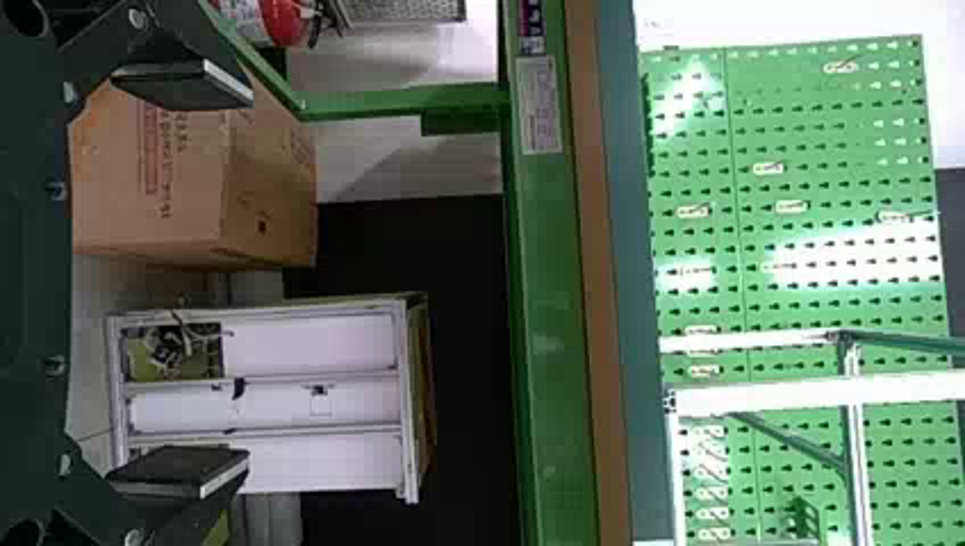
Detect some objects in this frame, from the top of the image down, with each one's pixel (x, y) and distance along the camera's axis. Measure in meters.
cardboard box: [237, 187]; 0.796 m
green pegboard: [793, 187]; 1.234 m
silver aluminum frame: [850, 390]; 0.391 m
white metal frame cabinet: [333, 394]; 0.880 m

